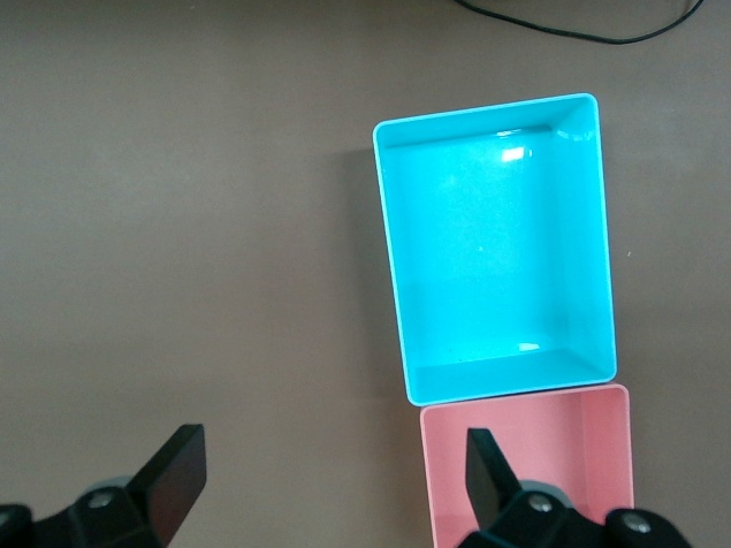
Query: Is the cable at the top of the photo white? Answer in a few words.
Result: No, it's black.
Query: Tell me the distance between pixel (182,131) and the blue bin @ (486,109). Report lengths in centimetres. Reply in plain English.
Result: As the crow flies, pixel (182,131) to the blue bin @ (486,109) is 38.1 cm.
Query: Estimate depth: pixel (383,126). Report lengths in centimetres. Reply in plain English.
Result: As far as I can tell, pixel (383,126) is 47.5 cm from the camera.
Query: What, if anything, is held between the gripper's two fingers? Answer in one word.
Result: Nothing
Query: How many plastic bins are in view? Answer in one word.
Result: Two
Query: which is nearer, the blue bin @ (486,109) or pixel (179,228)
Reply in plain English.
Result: Between the blue bin @ (486,109) and pixel (179,228), the one closer to the camera is the blue bin @ (486,109).
